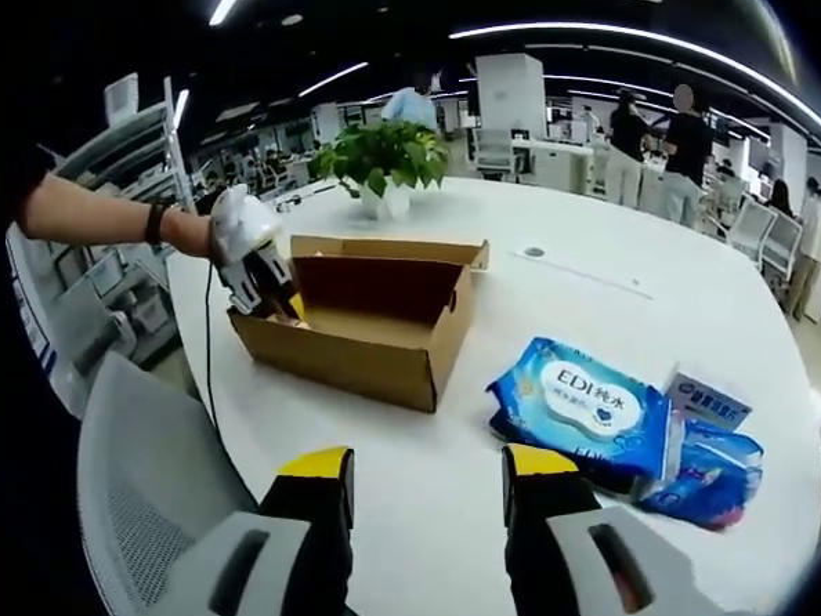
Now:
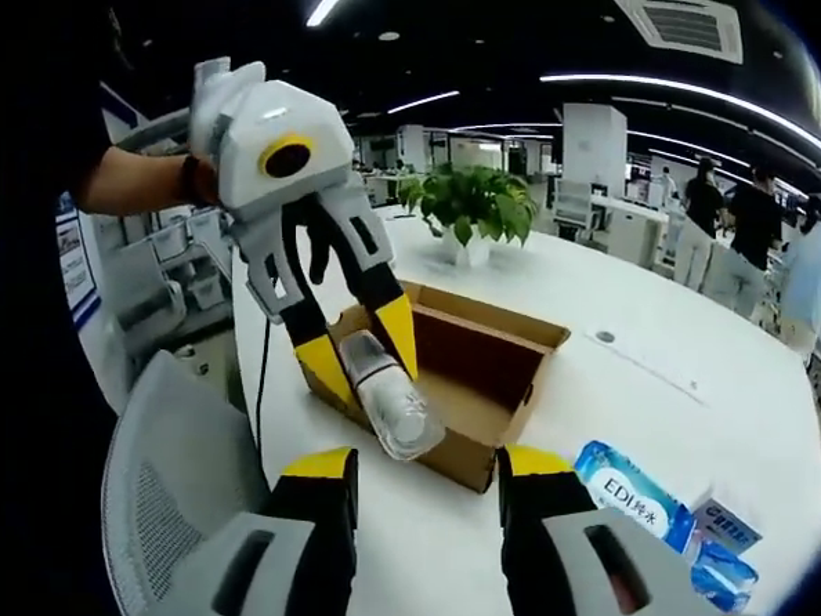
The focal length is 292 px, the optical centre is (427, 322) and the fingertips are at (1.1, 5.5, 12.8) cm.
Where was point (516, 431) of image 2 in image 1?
[452, 343]
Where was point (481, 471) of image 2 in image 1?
[420, 385]
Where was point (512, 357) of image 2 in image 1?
[433, 277]
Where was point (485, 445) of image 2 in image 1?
[412, 349]
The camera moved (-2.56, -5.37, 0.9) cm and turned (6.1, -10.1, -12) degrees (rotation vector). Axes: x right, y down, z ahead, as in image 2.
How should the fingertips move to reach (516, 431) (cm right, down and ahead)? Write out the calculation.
Same point in image 1: (452, 343)
Lens distortion: too large to triangulate
Depth ~ 27.9 cm
Right of the camera ~ 9.3 cm
Down from the camera ~ 11.4 cm
Offset = (right, down, depth) - fingertips = (9.3, 11.4, 27.9) - (1.1, 5.5, 12.8) = (8.2, 5.9, 15.1) cm
Between the fingers? no
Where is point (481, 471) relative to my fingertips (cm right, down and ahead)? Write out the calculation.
Same point in image 1: (420, 385)
Lens distortion: too large to triangulate
Depth ~ 24.1 cm
Right of the camera ~ 5.0 cm
Down from the camera ~ 13.8 cm
Offset = (right, down, depth) - fingertips = (5.0, 13.8, 24.1) - (1.1, 5.5, 12.8) = (3.9, 8.3, 11.3) cm
Between the fingers? no
